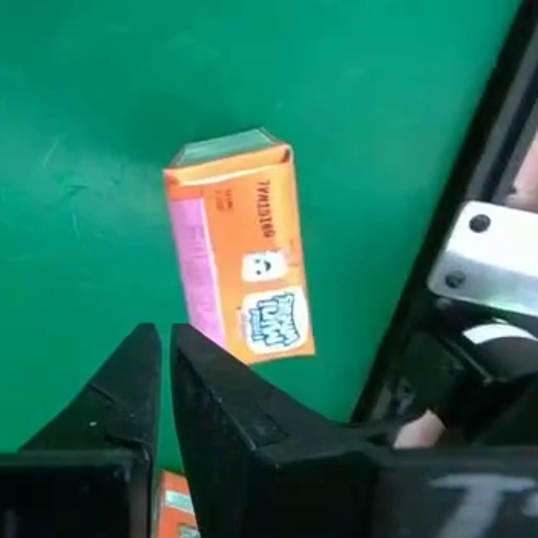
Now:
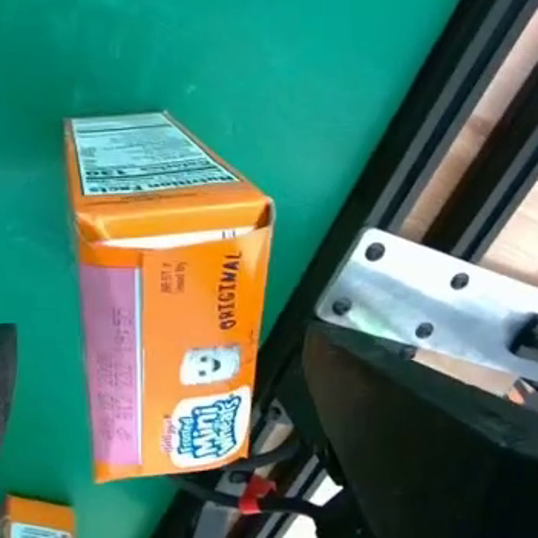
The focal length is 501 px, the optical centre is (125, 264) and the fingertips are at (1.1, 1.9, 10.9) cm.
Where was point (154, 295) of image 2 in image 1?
[214, 214]
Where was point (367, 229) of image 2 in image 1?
[467, 203]
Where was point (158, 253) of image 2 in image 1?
[212, 185]
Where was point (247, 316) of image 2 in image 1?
[284, 227]
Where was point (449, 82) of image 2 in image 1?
[523, 64]
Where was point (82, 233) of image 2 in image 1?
[167, 182]
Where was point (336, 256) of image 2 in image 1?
[441, 233]
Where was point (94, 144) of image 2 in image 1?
[195, 151]
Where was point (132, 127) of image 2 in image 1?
[228, 139]
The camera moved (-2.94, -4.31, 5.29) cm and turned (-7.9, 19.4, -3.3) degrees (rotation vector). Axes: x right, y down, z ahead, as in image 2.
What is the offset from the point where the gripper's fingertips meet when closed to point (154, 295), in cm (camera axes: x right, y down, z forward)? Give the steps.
In image 1: (214, 214)
Lens distortion: small
With the camera's turn undone = (214, 214) rotated by (7.9, -19.4, 3.3) degrees = (47, 143)
Shift in y = 143 − 295 = -152 px
Pixels from centre = 143 − 264 = -121 px
Depth = (focal length × move down − pixels from centre × move ahead) ÷ shift = (501 × (-4.31) − (-121) × 5.29) ÷ (-152) = (-2159.31 − (-640.09)) ÷ (-152) = -1519.22 ÷ (-152) = 10.0 cm
Right of the camera = (x − centre x) × depth ÷ focal length = (154 − 125) × 10.0 ÷ 501 = 0.6 cm
Down from the camera = (y − centre y) × depth ÷ focal length = (295 − 264) × 10.0 ÷ 501 = 0.6 cm
Offset = (right, down, depth) − fingertips = (0.6, 0.6, 10.0) − (1.1, 1.9, 10.9) = (-0.5, -1.3, -0.9) cm
Between the fingers? maybe
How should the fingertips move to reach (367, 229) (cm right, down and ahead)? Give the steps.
In image 1: (467, 203)
Lens distortion: small
With the camera's turn undone = (467, 203) rotated by (7.9, -19.4, 3.3) degrees = (267, 158)
Shift in x = 267 − 367 = -100 px
Pixels from centre = 267 − 125 = 142 px
Depth = (focal length × move right − pixels from centre × move ahead) ÷ shift = (501 × (-2.94) − 142 × 5.29) ÷ (-100) = (-1472.94 − 751.18) ÷ (-100) = -2224.12 ÷ (-100) = 22.2 cm
Right of the camera = (x − centre x) × depth ÷ focal length = (367 − 125) × 22.2 ÷ 501 = 10.7 cm
Down from the camera = (y − centre y) × depth ÷ focal length = (229 − 264) × 22.2 ÷ 501 = -1.6 cm
Offset = (right, down, depth) − fingertips = (10.7, -1.6, 22.2) − (1.1, 1.9, 10.9) = (9.6, -3.5, 11.3) cm
Between the fingers? no
